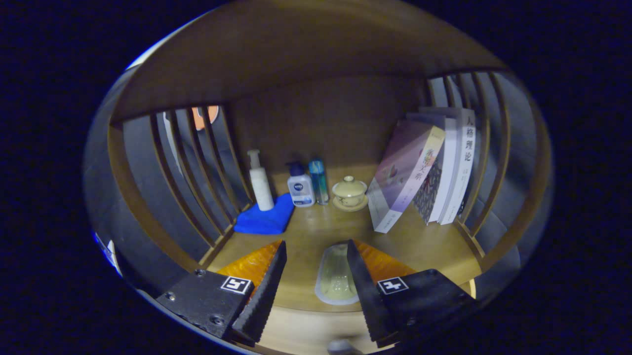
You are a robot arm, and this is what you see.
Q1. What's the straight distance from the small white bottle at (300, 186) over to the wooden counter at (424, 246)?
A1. about 31 centimeters

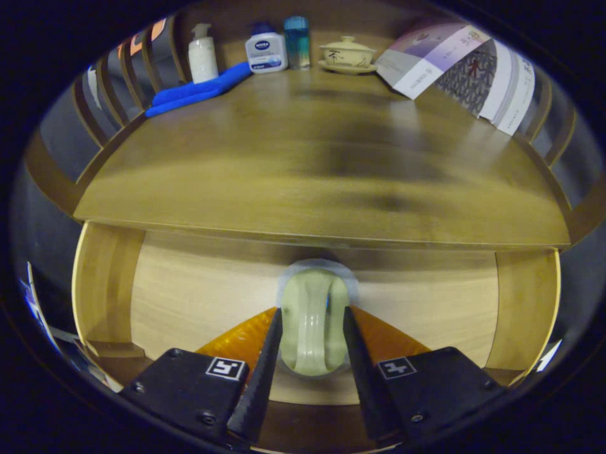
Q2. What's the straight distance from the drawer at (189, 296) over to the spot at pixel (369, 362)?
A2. about 20 centimeters

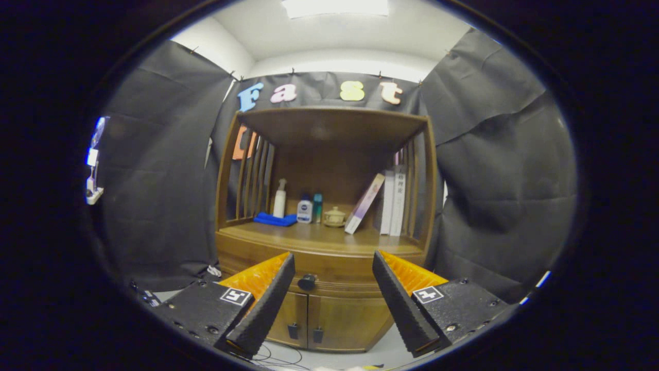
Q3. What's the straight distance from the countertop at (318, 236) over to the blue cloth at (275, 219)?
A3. about 19 centimeters

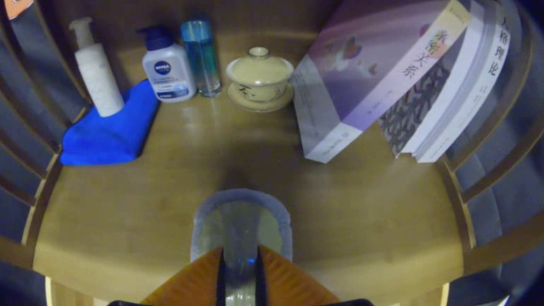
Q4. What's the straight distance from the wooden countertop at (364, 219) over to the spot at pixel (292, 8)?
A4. about 29 centimeters

